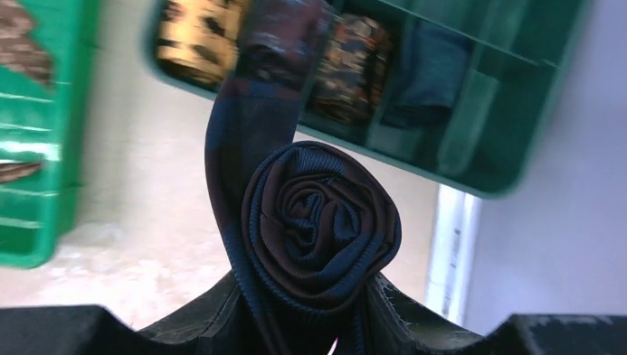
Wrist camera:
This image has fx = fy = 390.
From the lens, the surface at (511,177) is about 30 centimetres away.
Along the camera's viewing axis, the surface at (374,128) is 32 centimetres out.
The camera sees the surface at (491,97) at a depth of 35 centimetres.
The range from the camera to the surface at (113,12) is 35 centimetres.
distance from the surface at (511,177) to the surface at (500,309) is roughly 13 centimetres
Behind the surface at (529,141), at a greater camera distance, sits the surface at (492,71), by 5 centimetres.
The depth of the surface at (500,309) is 35 centimetres.
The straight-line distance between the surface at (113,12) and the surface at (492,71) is 34 centimetres.
